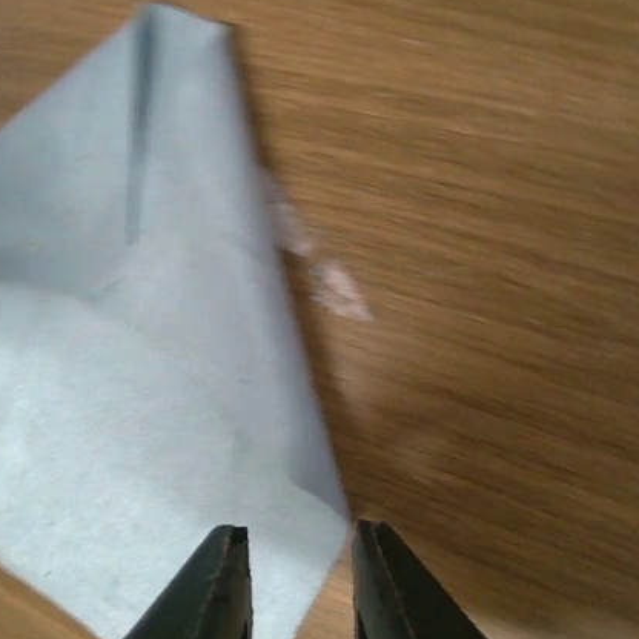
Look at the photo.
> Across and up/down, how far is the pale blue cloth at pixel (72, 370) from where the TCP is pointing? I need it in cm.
left by 5.2 cm, up by 0.8 cm
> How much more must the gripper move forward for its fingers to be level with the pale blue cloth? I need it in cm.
4.9 cm
